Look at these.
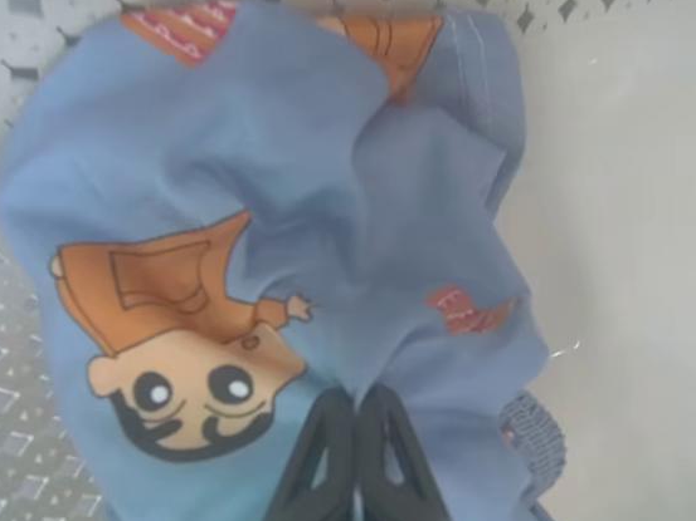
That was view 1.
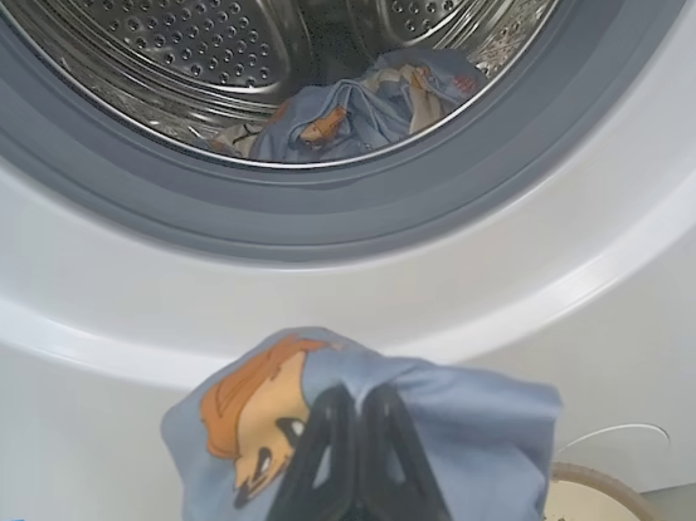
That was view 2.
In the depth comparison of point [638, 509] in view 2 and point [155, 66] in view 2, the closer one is point [638, 509] in view 2.
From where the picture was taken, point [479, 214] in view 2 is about 13 inches away.
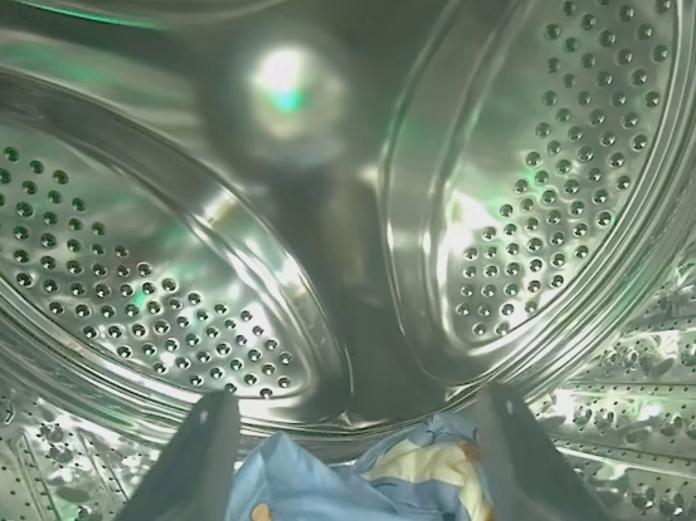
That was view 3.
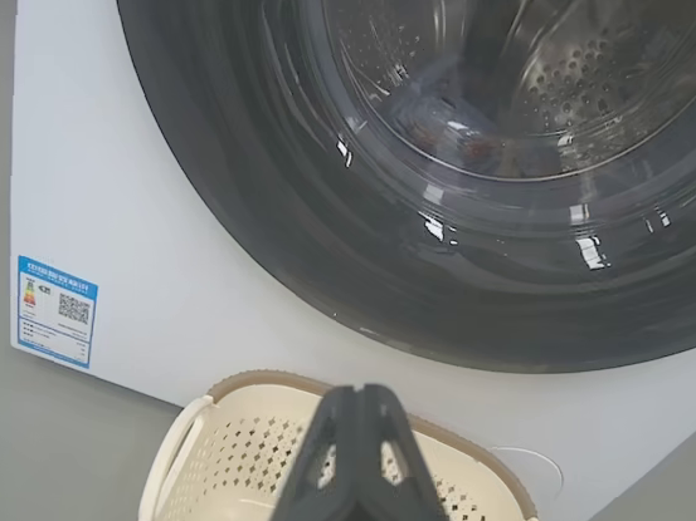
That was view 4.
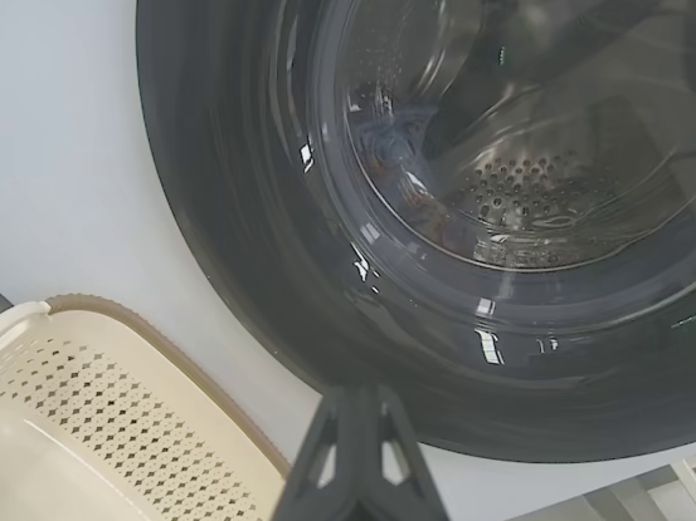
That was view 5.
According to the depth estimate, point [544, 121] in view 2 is 11 inches from the camera.
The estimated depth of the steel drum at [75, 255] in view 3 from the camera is 16 inches.
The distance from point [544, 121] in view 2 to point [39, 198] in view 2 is 9 inches.
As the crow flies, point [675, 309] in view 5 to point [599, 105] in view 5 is 6 inches.
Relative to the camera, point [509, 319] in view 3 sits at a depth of 16 inches.
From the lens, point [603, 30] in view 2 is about 11 inches away.
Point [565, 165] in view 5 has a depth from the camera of 16 inches.
